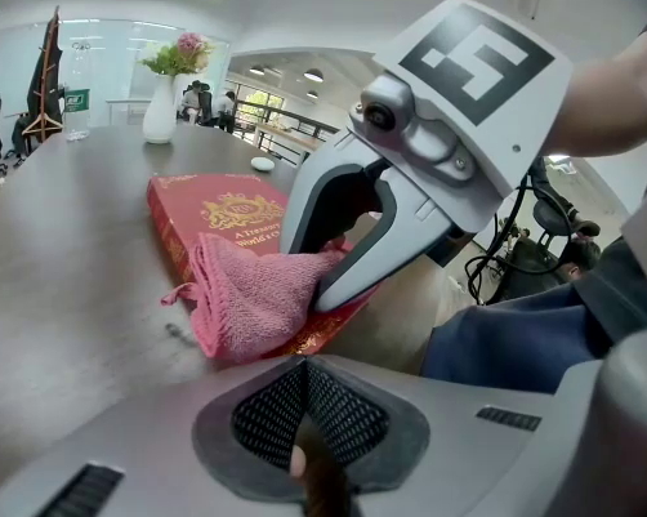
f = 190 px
For this image, determine the depth of the cloth at pixel x=245, y=302. Give it in cm. Use a full sentence.
Answer: The cloth at pixel x=245, y=302 lies at roughly 9.9cm from the camera.
Estimate depth: the book at pixel x=228, y=206. Give it in cm. Use a full sentence.
Answer: The distance from the camera to the book at pixel x=228, y=206 is 20.7cm.
Guess how far the point at x=312, y=428 is from the lens. Give it in cm. Use a full sentence.
Answer: The range from the camera to the point at x=312, y=428 is 11.1cm.
How far is the point at x=281, y=280 from me, looking through this camera in cm? Use a full sentence.
Answer: From the lens, the point at x=281, y=280 is about 11.4cm away.
Is distance camera to the point at x=387, y=307 smaller than 10cm? Write 1 for yes and 0 for no.
Answer: 0
